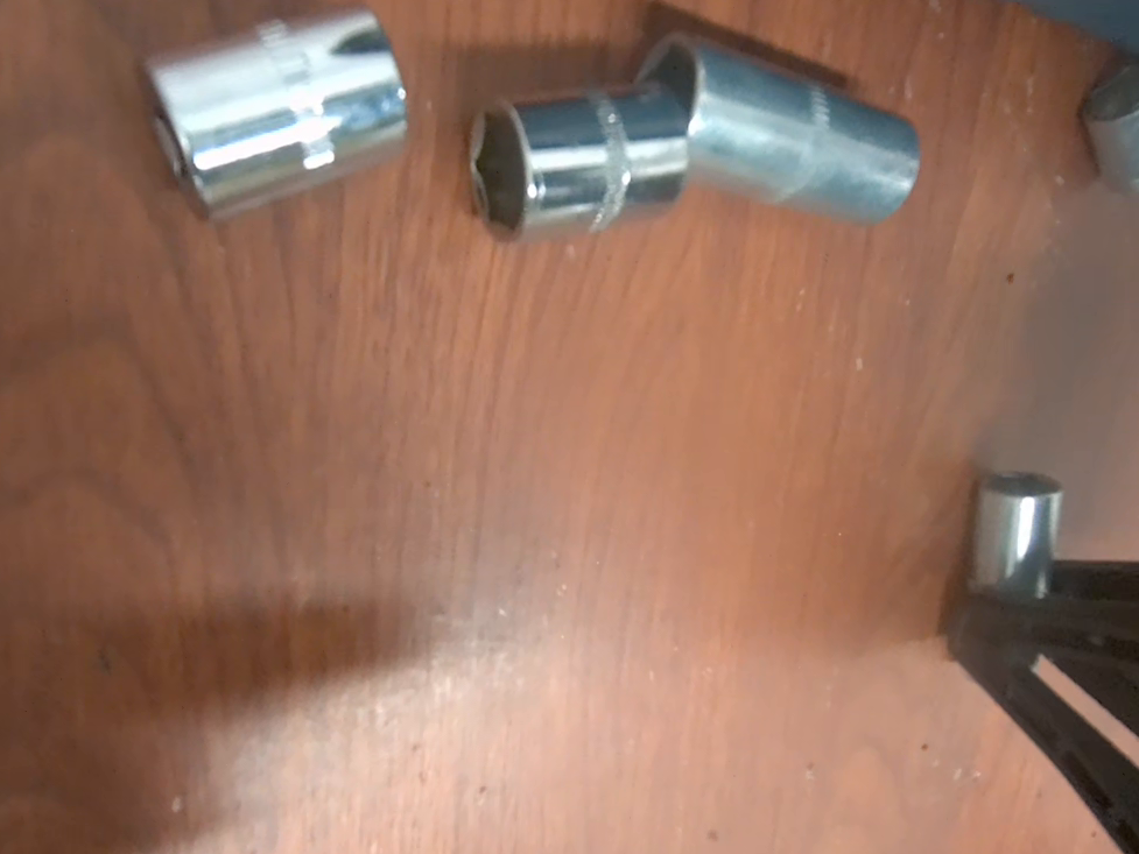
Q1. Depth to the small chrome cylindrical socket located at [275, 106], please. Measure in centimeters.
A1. The camera is 8.2 cm from the small chrome cylindrical socket located at [275, 106].

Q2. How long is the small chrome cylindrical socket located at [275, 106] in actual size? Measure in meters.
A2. I'd put the small chrome cylindrical socket located at [275, 106] at 0.026 m.

